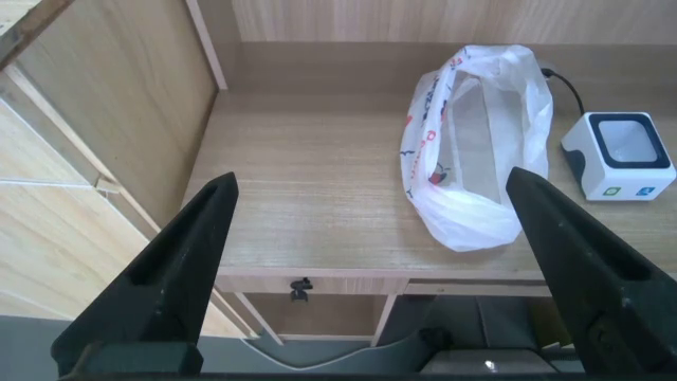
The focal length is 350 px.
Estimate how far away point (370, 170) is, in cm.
51.5
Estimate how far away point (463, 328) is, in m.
1.067
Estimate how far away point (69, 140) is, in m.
0.330
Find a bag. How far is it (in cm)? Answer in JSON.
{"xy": [476, 138], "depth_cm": 54.7}
